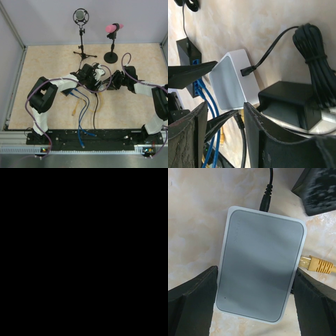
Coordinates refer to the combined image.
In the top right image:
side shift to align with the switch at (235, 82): Right by 0.011 m.
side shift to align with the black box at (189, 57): Left by 0.076 m.
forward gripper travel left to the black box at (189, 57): 0.157 m.
